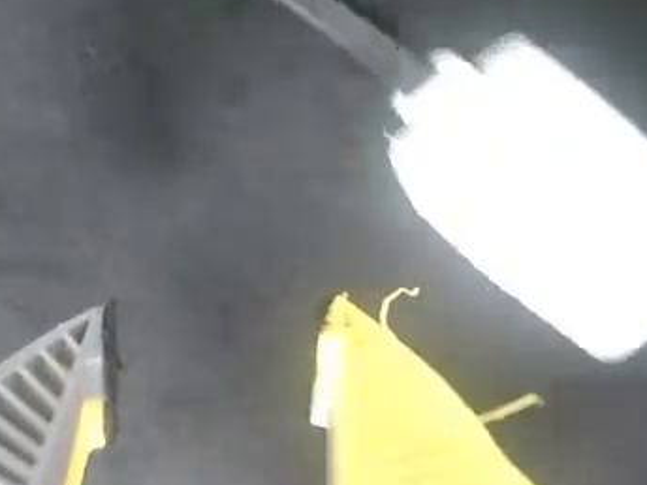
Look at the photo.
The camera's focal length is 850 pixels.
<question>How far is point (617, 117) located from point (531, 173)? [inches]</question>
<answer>0.6 in.</answer>
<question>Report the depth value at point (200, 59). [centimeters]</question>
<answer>13.1 cm.</answer>
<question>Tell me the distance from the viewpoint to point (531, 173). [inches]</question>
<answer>5.9 in.</answer>
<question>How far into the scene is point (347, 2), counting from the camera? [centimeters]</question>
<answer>13.0 cm.</answer>
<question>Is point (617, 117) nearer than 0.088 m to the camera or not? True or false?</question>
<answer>False.</answer>
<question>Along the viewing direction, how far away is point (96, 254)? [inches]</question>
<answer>5.8 in.</answer>
